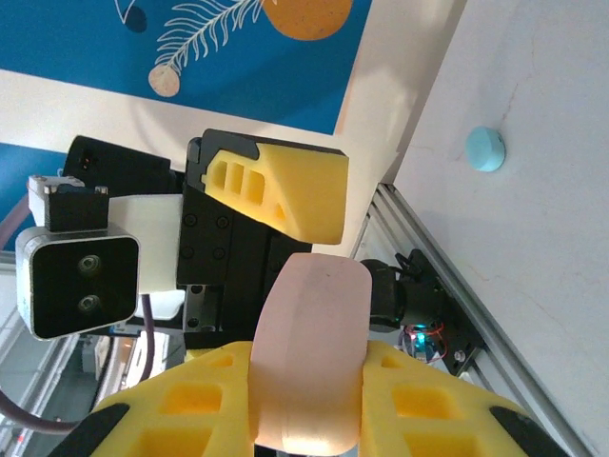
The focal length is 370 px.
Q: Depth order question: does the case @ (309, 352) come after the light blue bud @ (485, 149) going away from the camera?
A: No.
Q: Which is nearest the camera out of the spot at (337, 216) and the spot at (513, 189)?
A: The spot at (337, 216).
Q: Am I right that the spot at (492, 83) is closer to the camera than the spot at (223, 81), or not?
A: Yes.
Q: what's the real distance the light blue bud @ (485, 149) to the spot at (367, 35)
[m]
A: 0.309 m.
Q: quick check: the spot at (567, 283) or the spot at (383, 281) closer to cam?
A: The spot at (567, 283).
